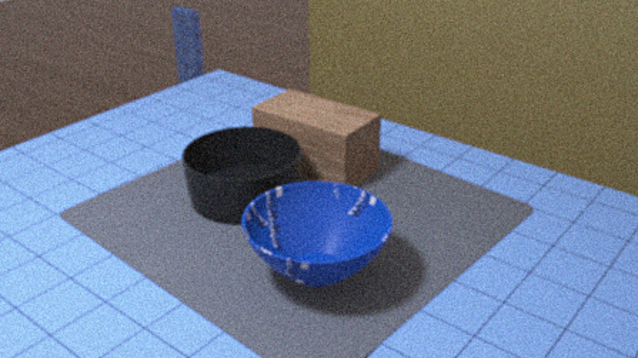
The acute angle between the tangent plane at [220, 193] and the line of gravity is 3 deg.
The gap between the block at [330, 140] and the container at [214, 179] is 0.6cm.
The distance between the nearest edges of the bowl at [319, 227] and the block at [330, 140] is 6.9cm.
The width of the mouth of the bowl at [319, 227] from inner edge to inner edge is 11.5cm.
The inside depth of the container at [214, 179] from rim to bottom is 4.4cm.
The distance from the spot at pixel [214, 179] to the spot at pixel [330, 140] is 12.4cm.
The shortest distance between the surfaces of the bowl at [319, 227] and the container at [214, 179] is 2.5cm.
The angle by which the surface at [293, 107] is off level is 0 deg.
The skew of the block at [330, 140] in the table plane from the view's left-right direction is 37 deg.
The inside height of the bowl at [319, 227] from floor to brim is 4.9cm.
